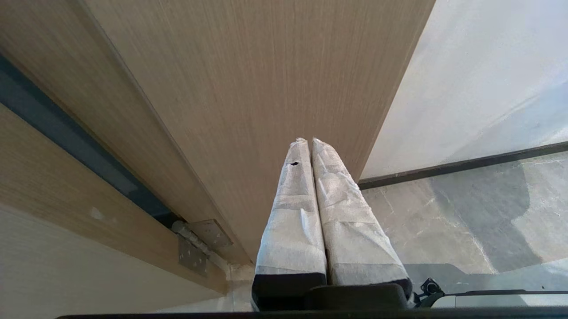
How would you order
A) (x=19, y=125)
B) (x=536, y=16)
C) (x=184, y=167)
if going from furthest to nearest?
(x=536, y=16)
(x=184, y=167)
(x=19, y=125)

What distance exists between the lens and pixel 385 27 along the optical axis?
176 millimetres

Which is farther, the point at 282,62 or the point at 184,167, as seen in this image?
the point at 184,167

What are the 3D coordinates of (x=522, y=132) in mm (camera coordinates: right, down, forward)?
(598, -77, 725)

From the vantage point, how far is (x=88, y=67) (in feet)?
0.590

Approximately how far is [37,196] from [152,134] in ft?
0.289

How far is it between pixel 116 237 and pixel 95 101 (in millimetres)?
133

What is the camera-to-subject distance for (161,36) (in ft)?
0.524

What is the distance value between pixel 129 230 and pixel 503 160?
96.6cm

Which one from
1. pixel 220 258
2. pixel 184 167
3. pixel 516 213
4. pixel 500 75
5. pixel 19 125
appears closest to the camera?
pixel 19 125

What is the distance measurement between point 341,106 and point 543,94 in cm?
59.9

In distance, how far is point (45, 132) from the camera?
0.689 feet

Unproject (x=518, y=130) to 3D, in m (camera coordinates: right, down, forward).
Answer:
(0.573, -0.082, 0.705)

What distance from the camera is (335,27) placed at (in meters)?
0.170

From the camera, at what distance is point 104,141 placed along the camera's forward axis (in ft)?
0.808

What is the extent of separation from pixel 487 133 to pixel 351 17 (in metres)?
0.684

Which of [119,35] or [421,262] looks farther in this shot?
[421,262]

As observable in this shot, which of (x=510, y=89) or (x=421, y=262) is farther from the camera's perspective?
(x=421, y=262)

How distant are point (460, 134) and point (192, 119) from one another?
2.153 feet

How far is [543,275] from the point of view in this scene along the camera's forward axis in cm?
68.3

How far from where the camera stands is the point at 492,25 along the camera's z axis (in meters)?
0.399

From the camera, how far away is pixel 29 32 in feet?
0.516

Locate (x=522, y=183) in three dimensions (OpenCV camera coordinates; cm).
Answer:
(66.1, 5.7, 80.0)
